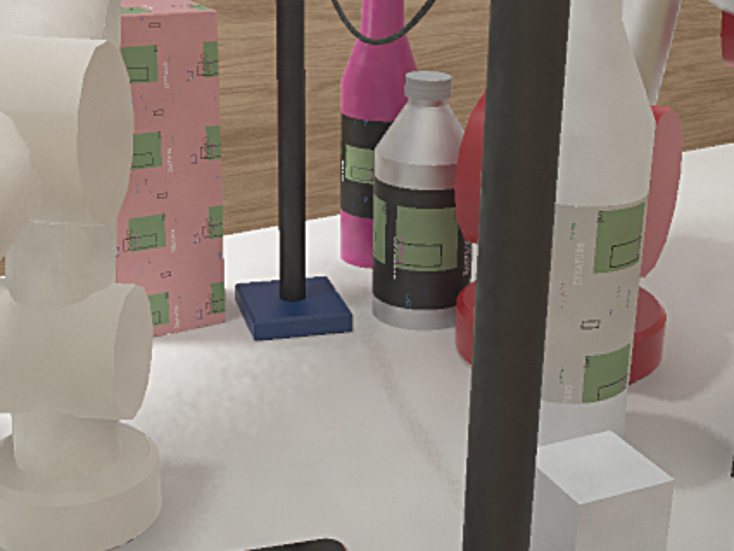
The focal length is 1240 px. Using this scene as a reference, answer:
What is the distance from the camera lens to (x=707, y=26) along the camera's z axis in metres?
1.593

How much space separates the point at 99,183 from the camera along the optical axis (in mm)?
433

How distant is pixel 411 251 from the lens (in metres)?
0.821

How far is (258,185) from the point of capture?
1292 millimetres

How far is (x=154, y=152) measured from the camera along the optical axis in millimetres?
784

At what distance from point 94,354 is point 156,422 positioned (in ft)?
0.544

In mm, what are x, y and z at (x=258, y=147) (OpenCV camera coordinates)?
(-109, -129, 1278)

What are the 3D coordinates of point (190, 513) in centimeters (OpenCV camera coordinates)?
(-8.7, 11.8, 62.5)

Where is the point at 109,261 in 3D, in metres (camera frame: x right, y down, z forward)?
(-0.116, -0.006, 0.579)

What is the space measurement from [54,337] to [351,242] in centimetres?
41.4

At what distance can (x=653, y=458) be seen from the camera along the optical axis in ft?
2.226

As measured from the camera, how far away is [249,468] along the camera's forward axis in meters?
0.666

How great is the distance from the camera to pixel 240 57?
123.6cm

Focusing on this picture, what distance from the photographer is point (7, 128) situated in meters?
0.407
